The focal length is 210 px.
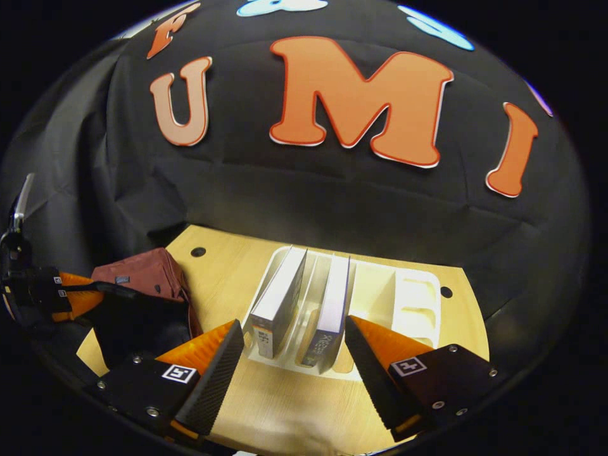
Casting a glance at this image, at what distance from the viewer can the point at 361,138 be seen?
1.208ft

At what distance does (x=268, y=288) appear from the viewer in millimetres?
263

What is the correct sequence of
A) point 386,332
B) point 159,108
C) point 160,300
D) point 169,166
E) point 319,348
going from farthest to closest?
point 169,166 > point 159,108 > point 160,300 > point 319,348 > point 386,332

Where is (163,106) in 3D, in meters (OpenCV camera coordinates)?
(-0.396, -0.415, 0.385)

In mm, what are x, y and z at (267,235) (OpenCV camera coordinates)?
(-122, 28, 680)

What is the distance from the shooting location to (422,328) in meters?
0.272

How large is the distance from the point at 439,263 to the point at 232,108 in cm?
82.0

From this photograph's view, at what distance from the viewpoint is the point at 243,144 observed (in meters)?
0.443

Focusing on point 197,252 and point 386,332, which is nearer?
point 386,332

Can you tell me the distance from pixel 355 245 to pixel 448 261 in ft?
1.177

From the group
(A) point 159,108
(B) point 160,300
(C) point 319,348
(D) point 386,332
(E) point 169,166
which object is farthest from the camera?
(E) point 169,166

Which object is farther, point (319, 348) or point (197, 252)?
point (197, 252)

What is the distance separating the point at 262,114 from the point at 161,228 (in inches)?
23.82

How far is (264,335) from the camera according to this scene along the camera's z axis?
0.256 m

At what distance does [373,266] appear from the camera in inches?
15.36

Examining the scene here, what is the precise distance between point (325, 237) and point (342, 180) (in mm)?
230

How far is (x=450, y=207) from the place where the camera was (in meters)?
0.417

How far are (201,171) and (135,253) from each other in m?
0.486

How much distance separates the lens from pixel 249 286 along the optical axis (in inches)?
21.15

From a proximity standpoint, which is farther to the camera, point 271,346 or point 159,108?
point 159,108

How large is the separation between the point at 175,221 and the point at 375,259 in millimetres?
777

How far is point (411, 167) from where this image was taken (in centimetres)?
38.1

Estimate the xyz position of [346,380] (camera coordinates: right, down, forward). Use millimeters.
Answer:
(99, 356, 303)
